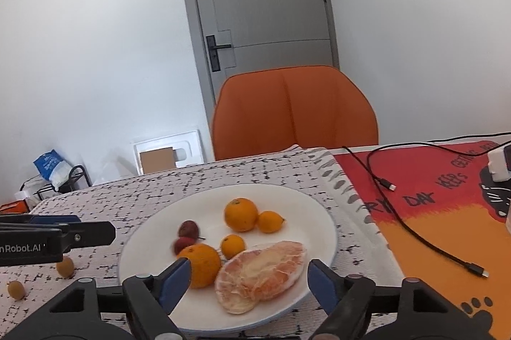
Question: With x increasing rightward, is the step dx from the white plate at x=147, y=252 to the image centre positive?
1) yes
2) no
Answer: 1

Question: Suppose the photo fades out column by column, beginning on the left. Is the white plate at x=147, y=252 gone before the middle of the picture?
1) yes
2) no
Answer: 1

